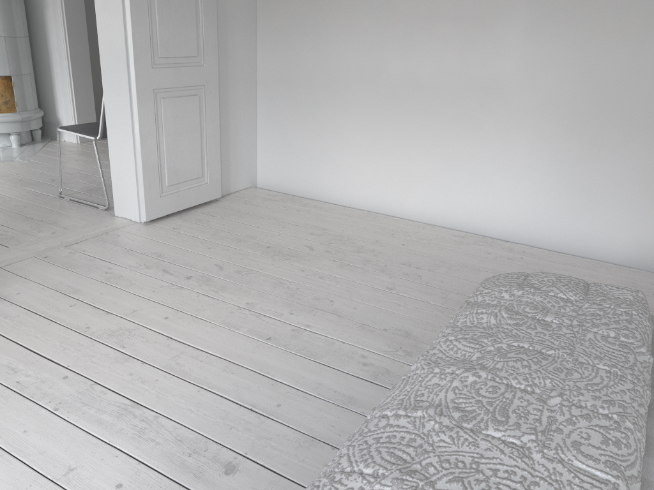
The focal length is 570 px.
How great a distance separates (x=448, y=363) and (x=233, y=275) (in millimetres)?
1847

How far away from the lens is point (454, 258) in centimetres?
305

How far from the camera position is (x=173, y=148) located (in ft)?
11.1

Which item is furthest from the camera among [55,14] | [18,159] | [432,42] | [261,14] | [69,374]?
[55,14]

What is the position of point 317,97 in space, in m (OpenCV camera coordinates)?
(-0.06, -0.98, 3.80)

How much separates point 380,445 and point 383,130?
3006 mm

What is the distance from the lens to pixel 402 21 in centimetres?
336

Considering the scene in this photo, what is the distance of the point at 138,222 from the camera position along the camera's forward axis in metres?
3.37

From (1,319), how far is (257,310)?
1.01m

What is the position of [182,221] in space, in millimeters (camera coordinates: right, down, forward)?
(-874, -133, 3439)

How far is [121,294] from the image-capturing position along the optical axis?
8.18 ft

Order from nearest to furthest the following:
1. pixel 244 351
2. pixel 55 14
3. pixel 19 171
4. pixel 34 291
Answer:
pixel 244 351
pixel 34 291
pixel 19 171
pixel 55 14

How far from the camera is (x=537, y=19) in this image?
2.99 m

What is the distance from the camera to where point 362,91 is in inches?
143

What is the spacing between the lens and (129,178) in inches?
130

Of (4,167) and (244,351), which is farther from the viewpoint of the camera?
(4,167)

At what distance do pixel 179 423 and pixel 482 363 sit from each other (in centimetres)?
108

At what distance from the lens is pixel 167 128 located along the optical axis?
3.31 meters

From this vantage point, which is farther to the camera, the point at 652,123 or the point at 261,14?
the point at 261,14

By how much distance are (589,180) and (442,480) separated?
9.07 feet

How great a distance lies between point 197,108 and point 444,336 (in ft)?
9.04

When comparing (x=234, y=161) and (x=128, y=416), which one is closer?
(x=128, y=416)

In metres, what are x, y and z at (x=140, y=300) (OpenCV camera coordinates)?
(-0.81, 0.25, 2.45)
